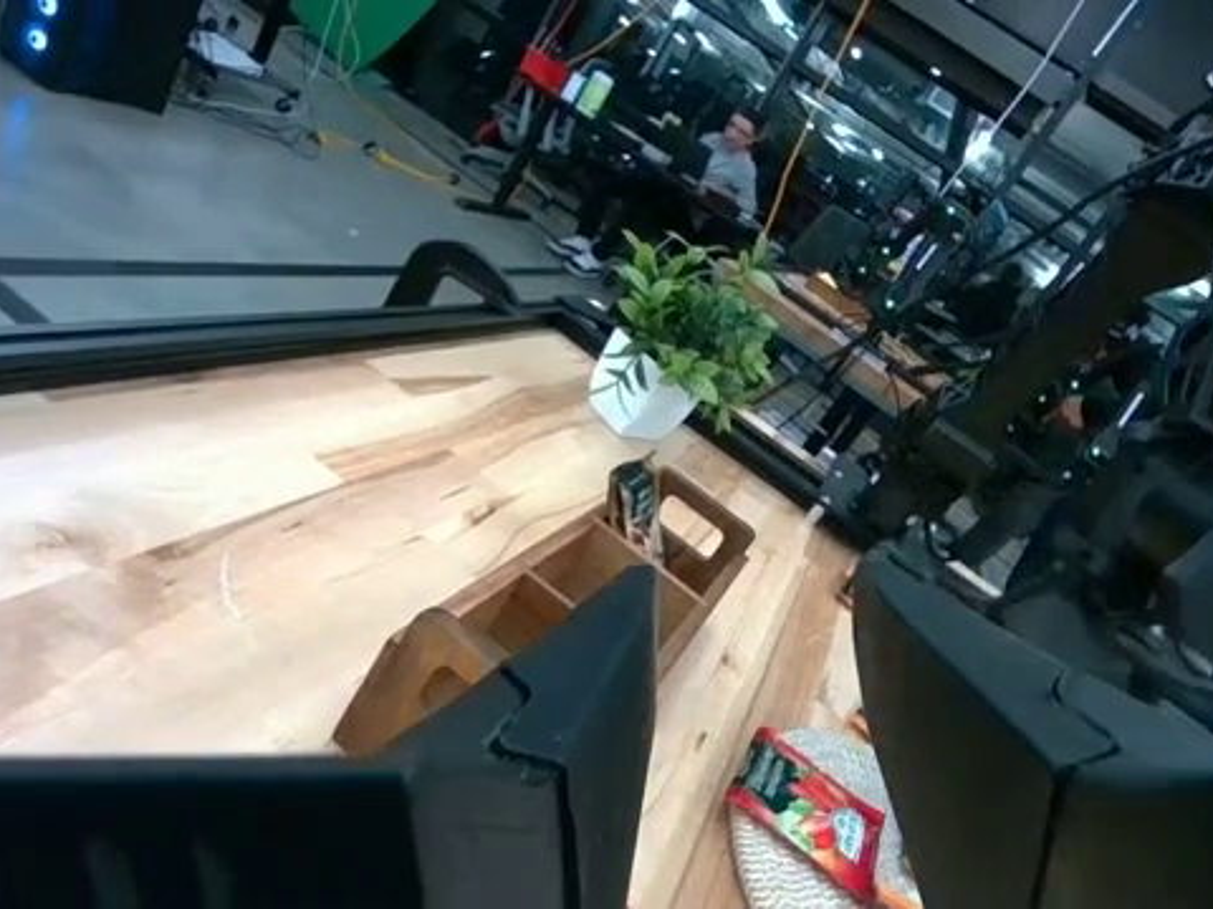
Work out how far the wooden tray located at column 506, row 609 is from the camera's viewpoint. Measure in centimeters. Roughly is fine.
Around 34 centimeters.
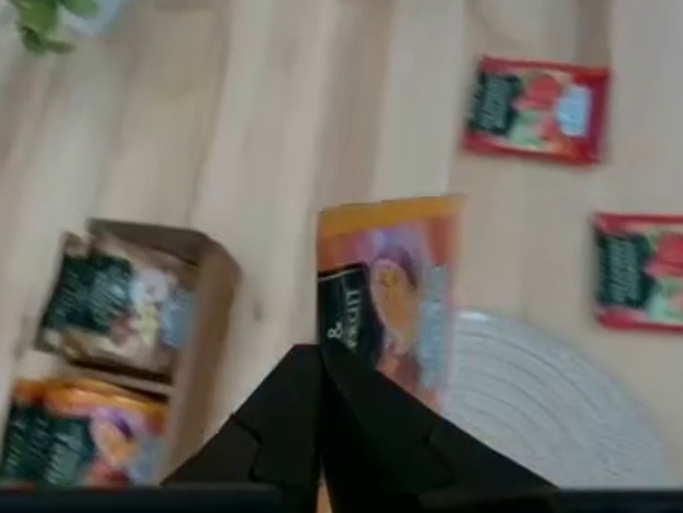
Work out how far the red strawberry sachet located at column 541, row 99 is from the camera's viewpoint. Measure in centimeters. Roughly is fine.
Around 35 centimeters.
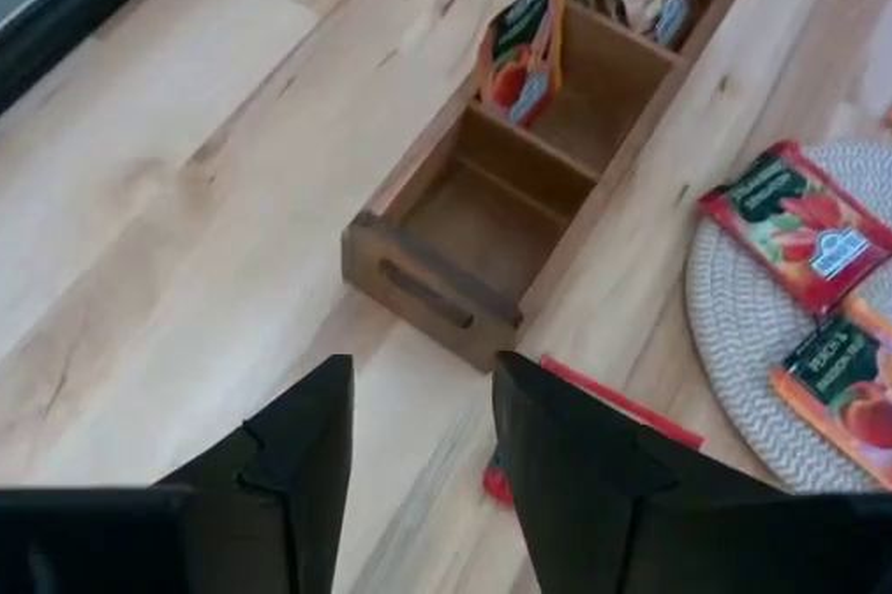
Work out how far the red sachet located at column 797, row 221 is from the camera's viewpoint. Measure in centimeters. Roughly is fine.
Around 26 centimeters.
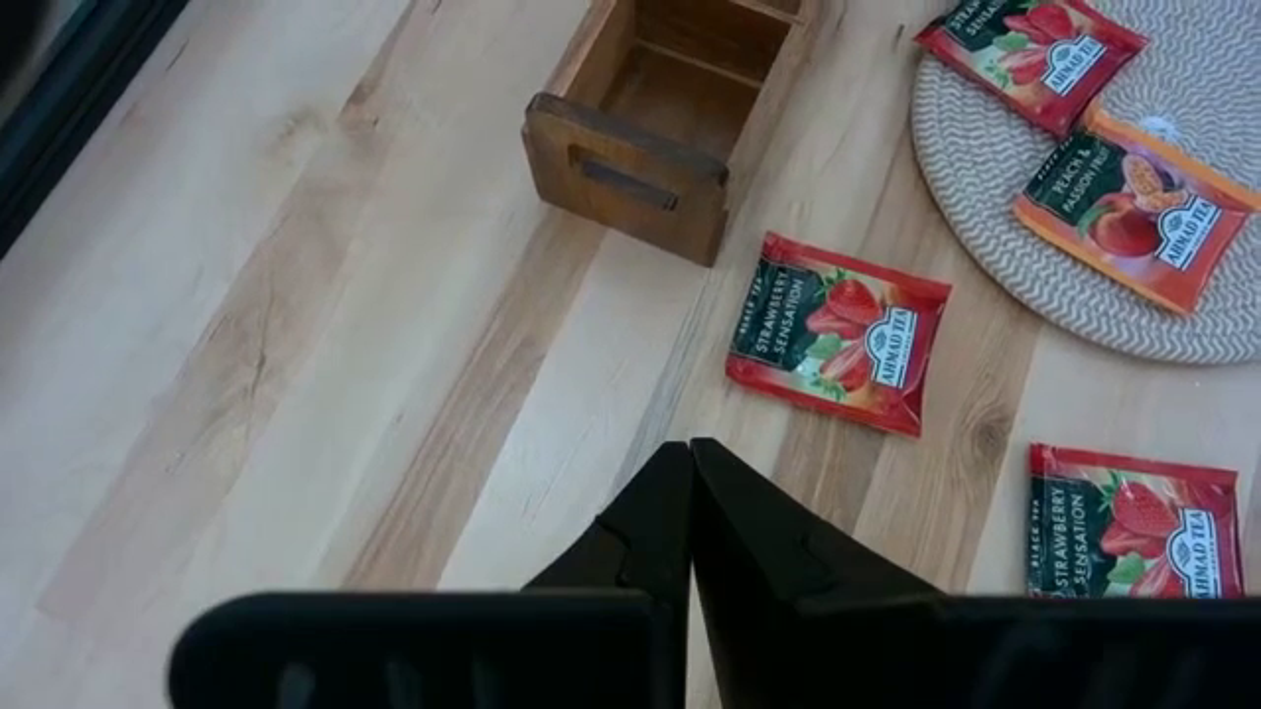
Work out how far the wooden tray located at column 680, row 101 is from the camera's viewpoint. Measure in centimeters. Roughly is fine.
Around 27 centimeters.
